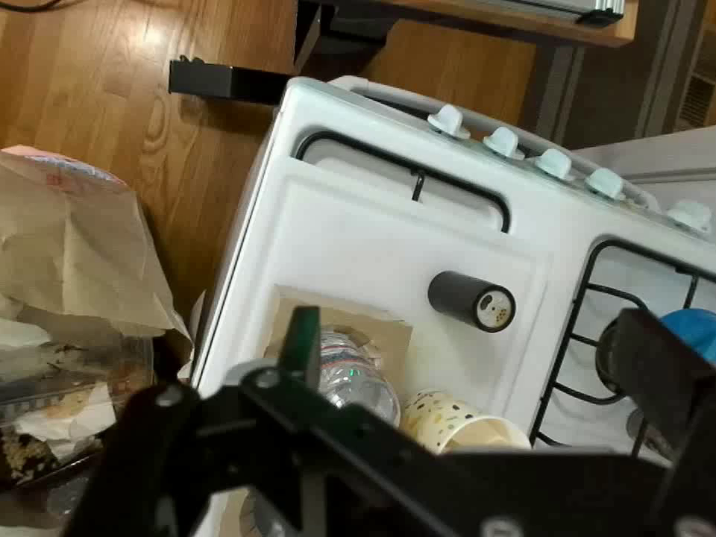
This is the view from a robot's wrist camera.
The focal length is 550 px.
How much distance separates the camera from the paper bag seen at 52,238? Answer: 59.2 cm
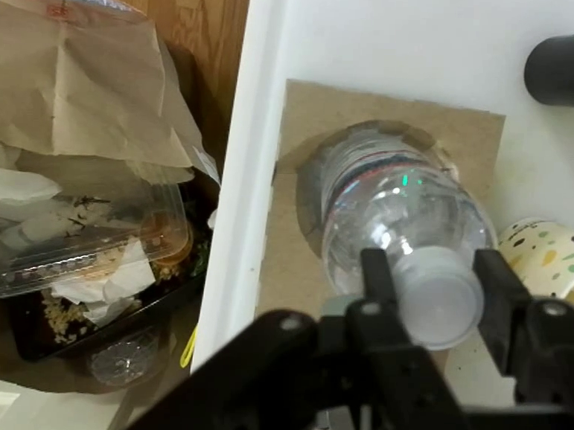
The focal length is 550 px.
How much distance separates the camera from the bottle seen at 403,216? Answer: 18.2 cm
